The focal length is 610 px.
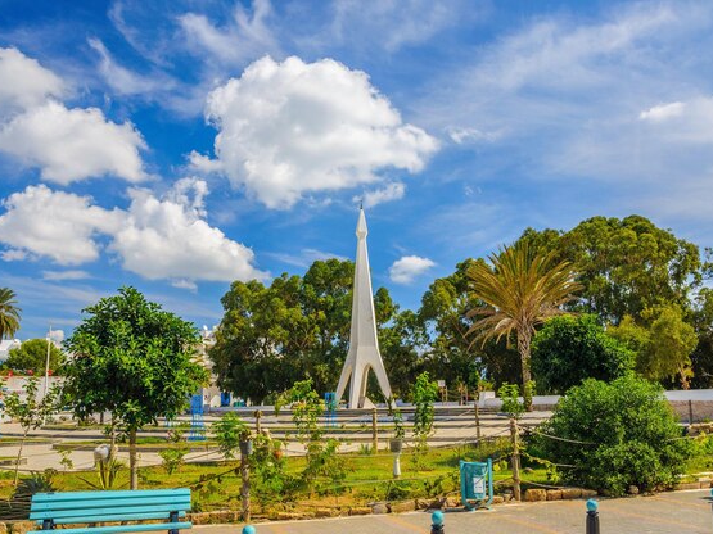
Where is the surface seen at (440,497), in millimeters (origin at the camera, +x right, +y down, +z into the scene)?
(1435, 3962, 10515)

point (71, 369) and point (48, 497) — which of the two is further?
point (71, 369)

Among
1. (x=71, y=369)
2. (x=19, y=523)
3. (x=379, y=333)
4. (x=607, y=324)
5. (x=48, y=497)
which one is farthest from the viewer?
(x=379, y=333)

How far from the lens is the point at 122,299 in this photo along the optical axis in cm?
1087

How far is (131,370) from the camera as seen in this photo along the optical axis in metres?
10.0

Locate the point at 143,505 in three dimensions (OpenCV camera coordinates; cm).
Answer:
(-251, 281, 726)

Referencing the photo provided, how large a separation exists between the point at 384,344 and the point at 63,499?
38661 millimetres

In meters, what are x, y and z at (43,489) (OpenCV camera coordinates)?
(-4.76, 3.39, 9.38)

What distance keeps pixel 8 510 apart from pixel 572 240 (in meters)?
39.2

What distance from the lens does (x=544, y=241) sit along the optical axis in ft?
146

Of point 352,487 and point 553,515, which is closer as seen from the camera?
point 553,515

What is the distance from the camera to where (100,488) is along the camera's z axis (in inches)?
413

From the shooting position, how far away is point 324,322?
47.5 m

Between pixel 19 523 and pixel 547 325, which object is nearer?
pixel 19 523

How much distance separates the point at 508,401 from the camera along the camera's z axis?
1307 centimetres

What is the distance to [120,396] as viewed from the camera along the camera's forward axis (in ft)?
33.6

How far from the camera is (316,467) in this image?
10.5 meters

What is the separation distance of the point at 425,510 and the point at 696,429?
12519 mm

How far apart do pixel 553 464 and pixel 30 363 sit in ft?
216

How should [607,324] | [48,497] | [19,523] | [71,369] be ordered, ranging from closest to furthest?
1. [48,497]
2. [19,523]
3. [71,369]
4. [607,324]

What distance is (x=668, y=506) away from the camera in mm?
9754

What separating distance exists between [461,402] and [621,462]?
2924cm

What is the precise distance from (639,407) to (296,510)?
653 centimetres
